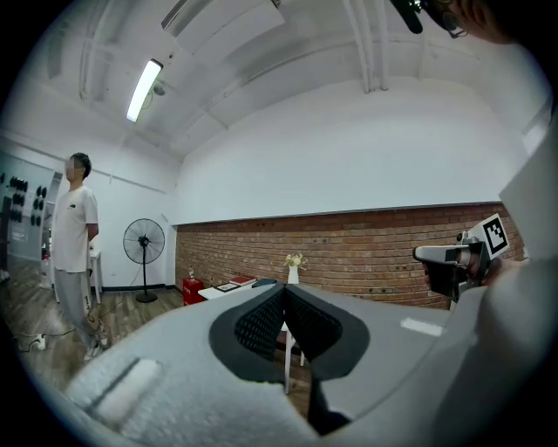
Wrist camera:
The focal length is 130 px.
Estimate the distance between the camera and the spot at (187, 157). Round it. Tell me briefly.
That's 2.6 m.
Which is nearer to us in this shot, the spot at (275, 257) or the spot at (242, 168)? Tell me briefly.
the spot at (275, 257)
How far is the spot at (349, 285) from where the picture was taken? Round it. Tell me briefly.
It's roughly 1.0 m from the lens.
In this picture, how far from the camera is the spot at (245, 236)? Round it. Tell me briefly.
1.5 m, roughly.
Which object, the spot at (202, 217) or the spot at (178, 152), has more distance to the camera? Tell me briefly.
It would be the spot at (178, 152).
